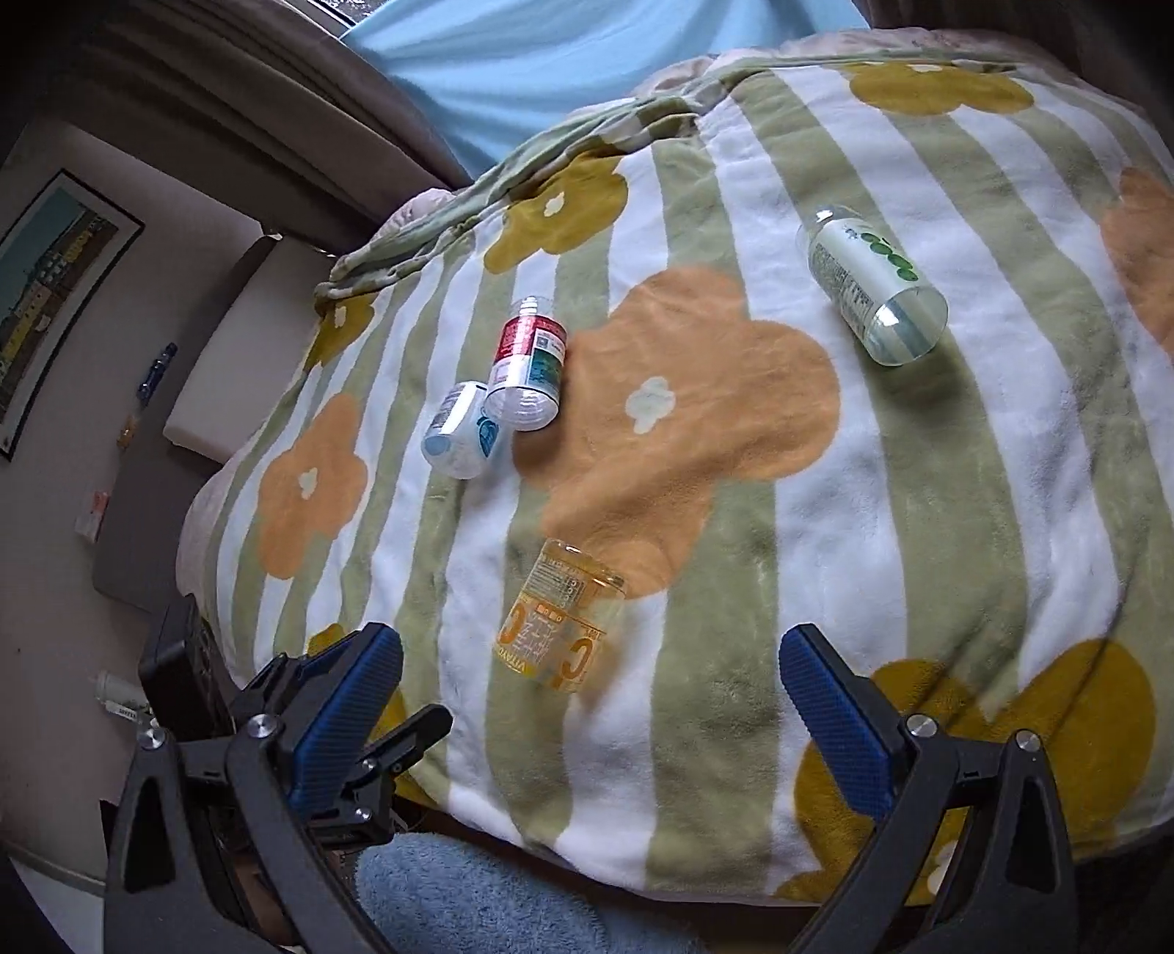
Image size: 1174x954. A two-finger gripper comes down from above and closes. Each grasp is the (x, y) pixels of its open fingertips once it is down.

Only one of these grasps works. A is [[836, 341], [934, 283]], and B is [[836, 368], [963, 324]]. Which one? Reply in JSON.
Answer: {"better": "A", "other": "slips"}

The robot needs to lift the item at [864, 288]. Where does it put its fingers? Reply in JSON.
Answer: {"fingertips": [[812, 313], [911, 257]]}

